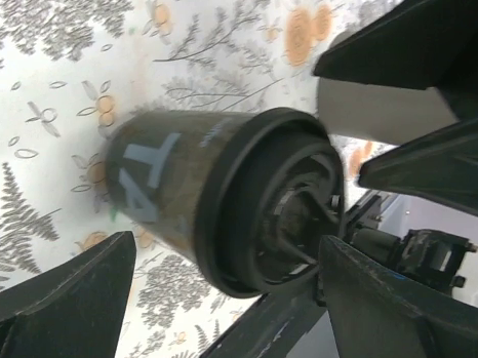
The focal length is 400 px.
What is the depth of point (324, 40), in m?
0.374
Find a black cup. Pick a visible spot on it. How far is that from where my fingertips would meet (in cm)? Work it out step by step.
Where the fingertips would meet: at (225, 243), depth: about 14.9 cm
Black cup: at (240, 191), depth: about 15.3 cm
Ahead = object depth - fingertip depth = 15.3 - 14.9 = 0.4 cm
Right of the fingertips: about 0.6 cm
Down from the fingertips: about -1.9 cm
Distance = sqrt(ahead^2 + right^2 + down^2) = sqrt(0.4^2 + 0.6^2 + (-1.9)^2) = 2.0 cm
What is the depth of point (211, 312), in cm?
34.3
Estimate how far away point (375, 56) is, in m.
0.204
